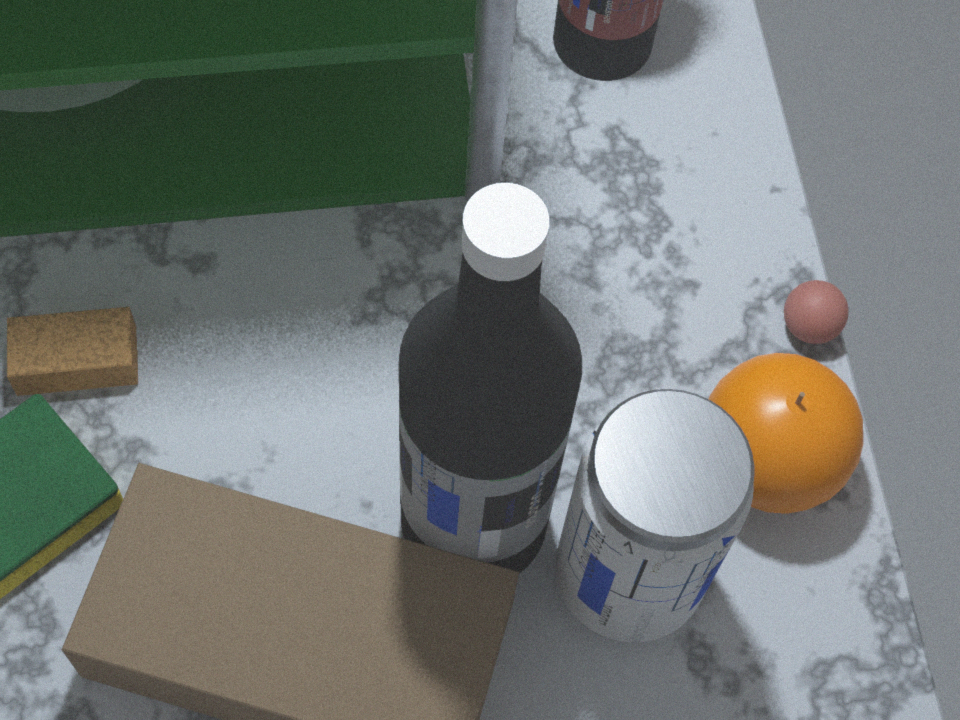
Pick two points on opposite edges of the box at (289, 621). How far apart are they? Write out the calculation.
True span ≈ 19.3 cm
Endpoints: (96, 566), (490, 680)
Span in the image = √((490 − 96)² + (680 − 566)²) = 410 px
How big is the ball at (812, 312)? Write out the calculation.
True span ≈ 3.4 cm
Endpoints: (784, 312), (848, 312)
Span in the image = 848 − 784 = 64 px
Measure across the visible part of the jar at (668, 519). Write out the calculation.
True span ≈ 7.4 cm
Endpoints: (571, 494), (735, 537)
Span in the image = √((735 − 571)² + (537 − 494)²) = 170 px
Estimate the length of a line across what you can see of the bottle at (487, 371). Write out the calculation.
True span ≈ 7.5 cm
Endpoints: (399, 351), (578, 392)
Span in the image = √((578 − 399)² + (392 − 351)²) = 184 px
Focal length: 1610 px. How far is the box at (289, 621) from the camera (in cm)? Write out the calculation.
Depth = focal length × true span ÷ span in the image = 1610 × 19.3 ÷ 410 = 75.8 cm
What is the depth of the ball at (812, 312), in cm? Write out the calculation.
Depth = focal length × true span ÷ span in the image = 1610 × 3.4 ÷ 64 = 85.5 cm
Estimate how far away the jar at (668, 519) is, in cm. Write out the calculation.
Depth = focal length × true span ÷ span in the image = 1610 × 7.4 ÷ 170 = 70.1 cm
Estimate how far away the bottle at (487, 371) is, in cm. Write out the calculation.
Depth = focal length × true span ÷ span in the image = 1610 × 7.5 ÷ 184 = 65.6 cm
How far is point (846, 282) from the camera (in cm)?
179.6
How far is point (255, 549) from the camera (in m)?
0.764
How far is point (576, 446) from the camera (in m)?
0.849
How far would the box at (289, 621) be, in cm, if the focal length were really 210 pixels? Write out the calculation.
Depth = focal length × true span ÷ span in the image = 210 × 19.3 ÷ 410 = 9.9 cm
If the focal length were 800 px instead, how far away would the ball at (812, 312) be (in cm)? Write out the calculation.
Depth = focal length × true span ÷ span in the image = 800 × 3.4 ÷ 64 = 42.5 cm
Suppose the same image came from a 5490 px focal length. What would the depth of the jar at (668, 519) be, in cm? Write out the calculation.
Depth = focal length × true span ÷ span in the image = 5490 × 7.4 ÷ 170 = 239.0 cm
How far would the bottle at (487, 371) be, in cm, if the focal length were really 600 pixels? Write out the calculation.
Depth = focal length × true span ÷ span in the image = 600 × 7.5 ÷ 184 = 24.5 cm
